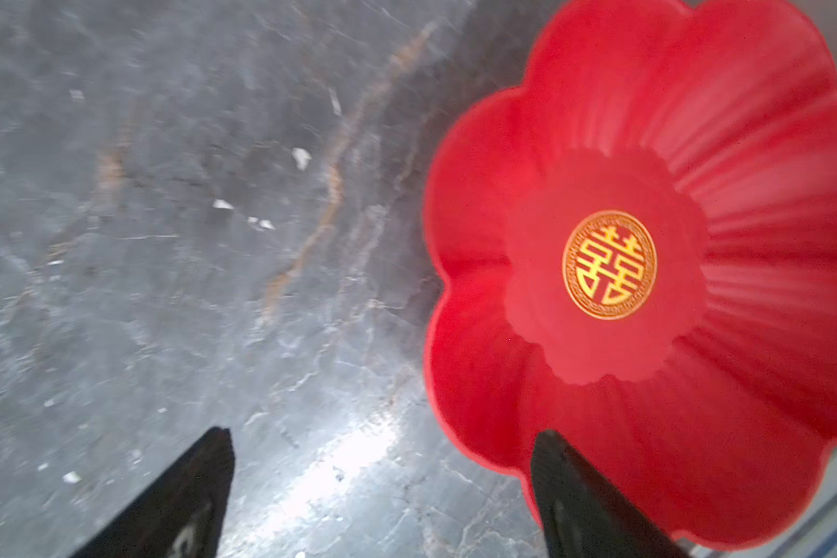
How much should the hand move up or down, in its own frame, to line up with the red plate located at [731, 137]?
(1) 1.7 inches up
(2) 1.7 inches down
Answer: (1) 1.7 inches up
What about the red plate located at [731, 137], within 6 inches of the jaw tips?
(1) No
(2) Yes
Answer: (1) No
